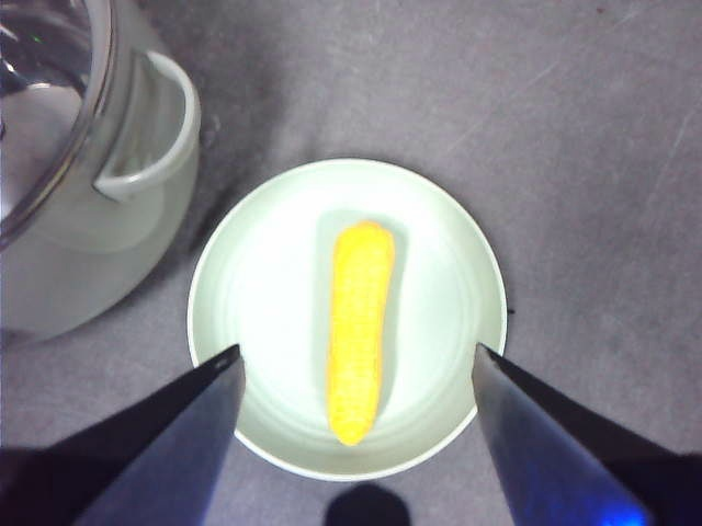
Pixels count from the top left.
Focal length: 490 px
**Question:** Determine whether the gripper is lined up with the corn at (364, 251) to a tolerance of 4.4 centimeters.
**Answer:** Yes

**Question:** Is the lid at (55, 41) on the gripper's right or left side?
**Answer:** Left

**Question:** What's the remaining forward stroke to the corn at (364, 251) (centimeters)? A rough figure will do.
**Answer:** 17 centimeters

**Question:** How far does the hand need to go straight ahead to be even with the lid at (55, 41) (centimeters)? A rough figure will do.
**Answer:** 24 centimeters

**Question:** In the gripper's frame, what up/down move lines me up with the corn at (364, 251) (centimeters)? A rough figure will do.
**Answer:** Down: 3 centimeters

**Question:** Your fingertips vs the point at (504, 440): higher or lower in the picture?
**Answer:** Higher

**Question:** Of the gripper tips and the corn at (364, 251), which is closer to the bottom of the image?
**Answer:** The gripper tips

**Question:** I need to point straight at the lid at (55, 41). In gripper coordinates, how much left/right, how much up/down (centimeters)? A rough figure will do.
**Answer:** Left: 20 centimeters, then up: 9 centimeters

